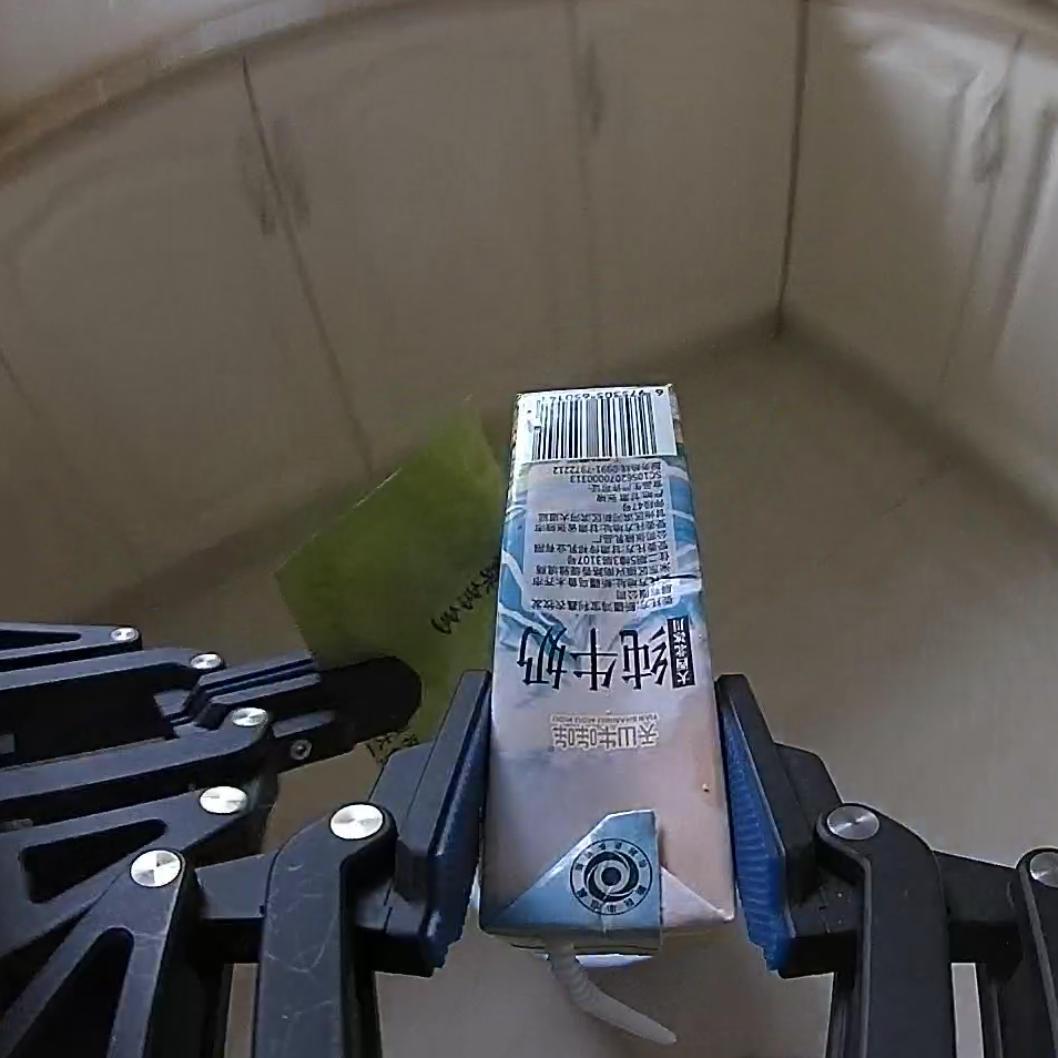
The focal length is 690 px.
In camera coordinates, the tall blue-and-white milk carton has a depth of 11 cm.
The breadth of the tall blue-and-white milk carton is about 4 cm.
